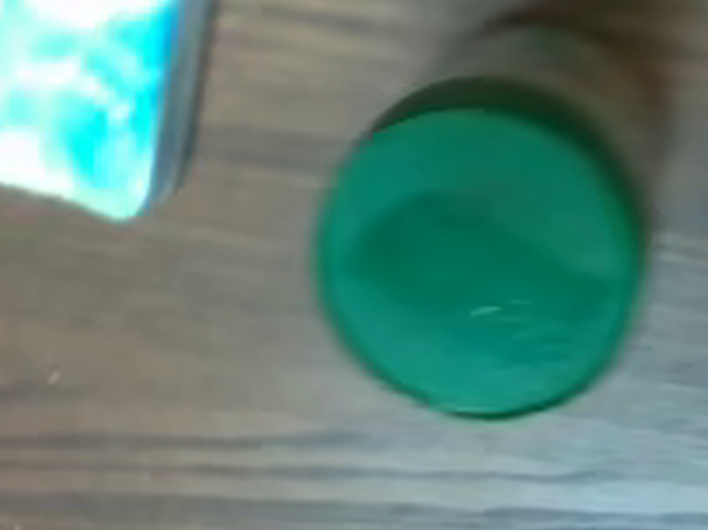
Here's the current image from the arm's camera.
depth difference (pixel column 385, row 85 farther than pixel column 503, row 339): 7 cm
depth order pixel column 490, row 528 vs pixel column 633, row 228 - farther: pixel column 490, row 528
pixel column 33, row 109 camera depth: 30 cm
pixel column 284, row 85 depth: 31 cm
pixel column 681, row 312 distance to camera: 30 cm
